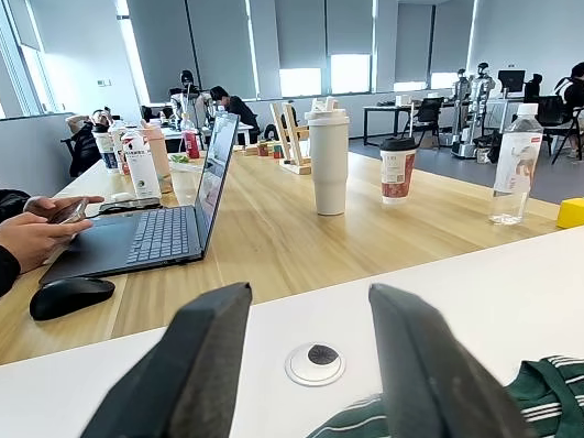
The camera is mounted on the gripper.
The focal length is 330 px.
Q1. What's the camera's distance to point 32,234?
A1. About 20.9 inches.

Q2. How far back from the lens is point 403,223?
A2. The depth is 24.1 inches.

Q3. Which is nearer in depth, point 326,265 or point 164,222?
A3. point 326,265

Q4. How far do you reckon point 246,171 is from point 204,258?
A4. About 23.8 inches.

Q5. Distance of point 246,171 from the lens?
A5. It's about 43.2 inches away.

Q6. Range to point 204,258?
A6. Roughly 20.9 inches.

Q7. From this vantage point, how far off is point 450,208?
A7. Roughly 26.7 inches.

